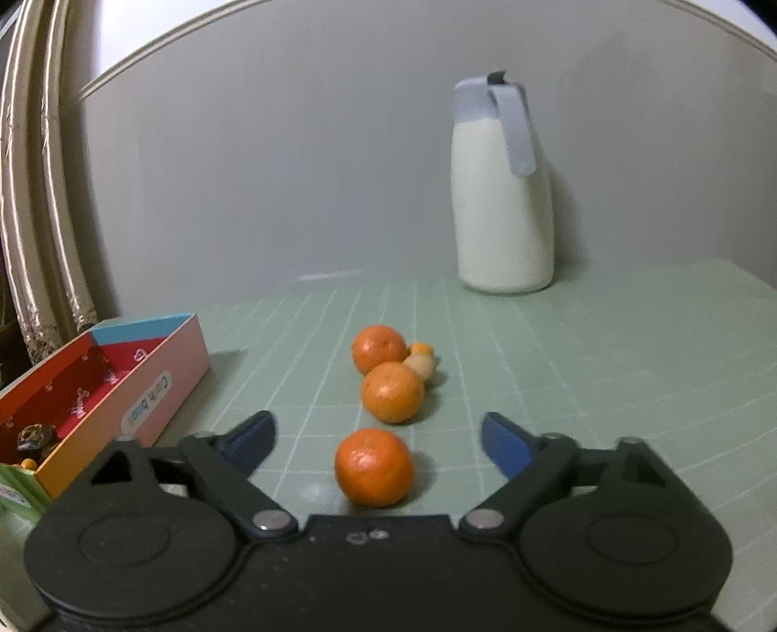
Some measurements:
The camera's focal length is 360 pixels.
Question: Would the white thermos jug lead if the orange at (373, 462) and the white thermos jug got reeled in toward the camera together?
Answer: no

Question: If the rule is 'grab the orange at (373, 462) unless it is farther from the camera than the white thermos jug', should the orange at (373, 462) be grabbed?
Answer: yes

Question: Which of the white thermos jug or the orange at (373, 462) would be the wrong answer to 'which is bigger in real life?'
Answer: the orange

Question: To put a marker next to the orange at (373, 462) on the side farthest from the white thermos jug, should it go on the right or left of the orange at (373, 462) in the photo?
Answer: left

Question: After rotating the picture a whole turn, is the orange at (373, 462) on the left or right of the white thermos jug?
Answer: left

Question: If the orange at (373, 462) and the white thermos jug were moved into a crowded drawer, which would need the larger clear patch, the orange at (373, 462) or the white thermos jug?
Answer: the white thermos jug

